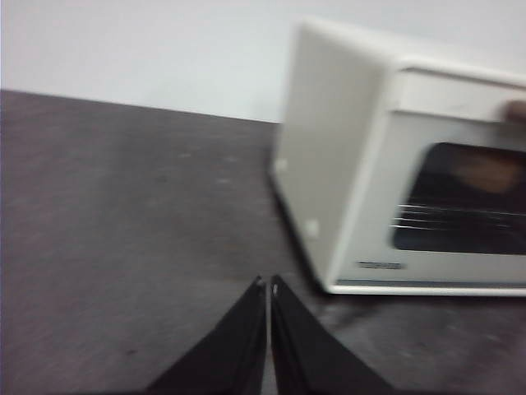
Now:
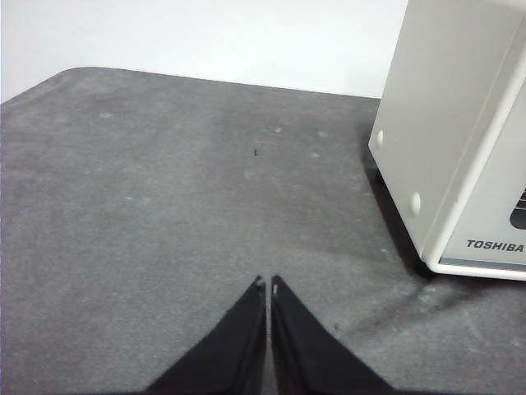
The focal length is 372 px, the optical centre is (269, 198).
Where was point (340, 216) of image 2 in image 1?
[248, 242]
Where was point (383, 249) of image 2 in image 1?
[288, 273]
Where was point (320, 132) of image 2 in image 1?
[227, 158]
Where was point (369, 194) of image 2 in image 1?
[275, 218]
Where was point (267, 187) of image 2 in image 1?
[174, 216]
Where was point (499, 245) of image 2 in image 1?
[384, 264]
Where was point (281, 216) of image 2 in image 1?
[189, 246]
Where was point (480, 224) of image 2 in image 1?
[367, 246]
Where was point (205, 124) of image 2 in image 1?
[106, 150]
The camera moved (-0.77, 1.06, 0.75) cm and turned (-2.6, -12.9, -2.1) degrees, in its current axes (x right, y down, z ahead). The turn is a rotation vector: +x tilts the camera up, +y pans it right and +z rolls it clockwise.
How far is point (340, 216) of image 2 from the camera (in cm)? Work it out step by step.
Same point in image 1: (248, 242)
Lens distortion: small
Without the rotation = (248, 242) rotated by (2.6, 12.9, 2.1) degrees = (331, 226)
Shift in y = 226 - 216 = 10 px
Pixels from centre = 226 - 198 = 28 px
Depth = (focal length * move down - pixels from centre * move ahead) / shift = (372 * 1.06 - 28 * 0.75) / 10 = (394.32 - 21) / 10 = 373.32 / 10 = 37.3 cm
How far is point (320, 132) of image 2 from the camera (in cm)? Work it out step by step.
Same point in image 1: (227, 158)
Lens distortion: small
Without the rotation = (227, 158) rotated by (2.6, 12.9, 2.1) degrees = (313, 141)
Shift in y = 141 - 132 = 9 px, too small to triangulate
Depth by eye ~ 54.1 cm
